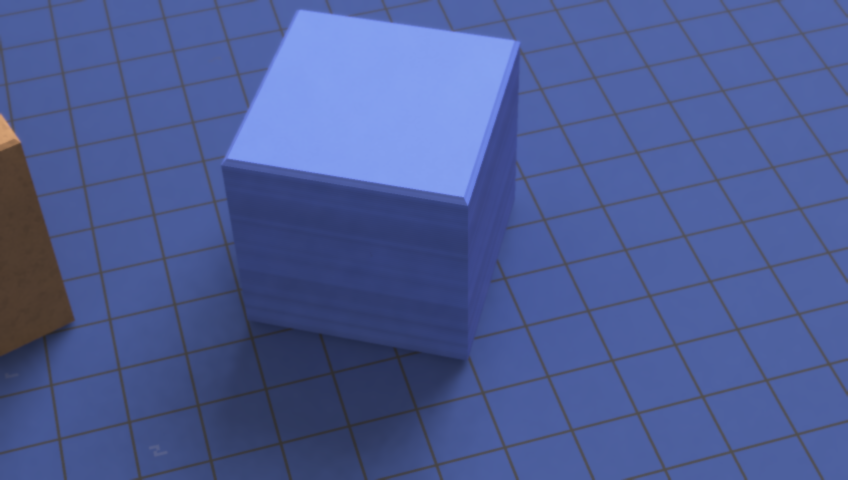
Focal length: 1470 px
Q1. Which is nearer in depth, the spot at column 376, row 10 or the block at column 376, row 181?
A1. the block at column 376, row 181

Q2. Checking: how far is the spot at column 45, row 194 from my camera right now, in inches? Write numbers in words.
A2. fourteen inches

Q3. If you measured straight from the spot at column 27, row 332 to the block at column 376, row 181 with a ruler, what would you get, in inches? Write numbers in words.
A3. four inches

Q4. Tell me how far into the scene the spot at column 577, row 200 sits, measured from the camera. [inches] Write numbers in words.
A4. fourteen inches

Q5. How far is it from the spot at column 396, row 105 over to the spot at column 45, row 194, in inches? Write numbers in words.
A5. four inches

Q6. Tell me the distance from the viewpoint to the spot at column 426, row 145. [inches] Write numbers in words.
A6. eleven inches

